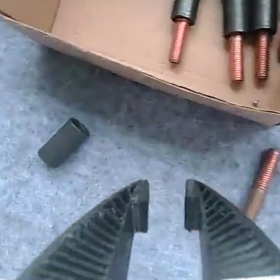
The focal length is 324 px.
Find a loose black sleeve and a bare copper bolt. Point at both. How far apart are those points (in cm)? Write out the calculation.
Loose black sleeve: pixel (63, 142), depth ≈ 23.0 cm
Bare copper bolt: pixel (265, 176), depth ≈ 21.5 cm
Offset in the image plane ≈ 14.0 cm
Depth offset = 23.0 - 21.5 = 1.5 cm
Distance = √(offset in the image plane² + depth offset²) = √(14.0² + 1.5²) = 14.1 cm
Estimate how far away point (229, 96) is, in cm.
22.9
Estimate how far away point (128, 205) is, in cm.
11.2
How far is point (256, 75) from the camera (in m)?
0.224
